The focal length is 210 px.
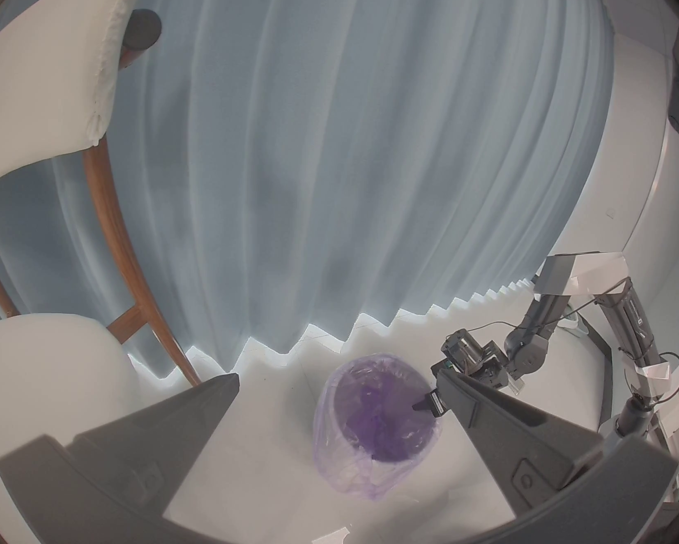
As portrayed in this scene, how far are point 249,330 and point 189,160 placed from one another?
0.504 m

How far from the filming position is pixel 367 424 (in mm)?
447

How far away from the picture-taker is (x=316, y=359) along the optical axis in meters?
0.708

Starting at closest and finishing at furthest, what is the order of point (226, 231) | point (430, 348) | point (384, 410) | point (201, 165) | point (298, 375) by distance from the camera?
point (201, 165)
point (226, 231)
point (384, 410)
point (298, 375)
point (430, 348)

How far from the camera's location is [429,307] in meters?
0.963

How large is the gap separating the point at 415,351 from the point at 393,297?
9.53 inches

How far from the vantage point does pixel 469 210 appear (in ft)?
2.176

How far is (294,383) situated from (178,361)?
1.266 feet

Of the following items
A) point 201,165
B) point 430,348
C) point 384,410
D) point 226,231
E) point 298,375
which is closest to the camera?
point 201,165

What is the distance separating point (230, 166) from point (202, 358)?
0.607m

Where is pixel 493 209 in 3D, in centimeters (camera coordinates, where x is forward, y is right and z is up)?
(71.4, 60.5, 24.2)

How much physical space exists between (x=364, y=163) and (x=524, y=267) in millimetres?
1575

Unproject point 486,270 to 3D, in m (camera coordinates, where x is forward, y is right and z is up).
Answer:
(0.987, 0.767, 0.006)

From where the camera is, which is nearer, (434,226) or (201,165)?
(201,165)

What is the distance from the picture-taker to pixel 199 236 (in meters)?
0.331

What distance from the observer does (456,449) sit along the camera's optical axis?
52.1 cm

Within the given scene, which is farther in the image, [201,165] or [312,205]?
[312,205]

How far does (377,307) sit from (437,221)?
43.5 cm

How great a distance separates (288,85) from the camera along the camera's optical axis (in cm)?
26.4

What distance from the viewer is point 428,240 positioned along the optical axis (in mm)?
684

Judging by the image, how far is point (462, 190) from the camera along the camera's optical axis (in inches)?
22.04

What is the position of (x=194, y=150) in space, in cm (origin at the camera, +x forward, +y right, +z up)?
(24.7, -21.1, 17.7)

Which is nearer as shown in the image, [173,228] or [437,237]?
[173,228]
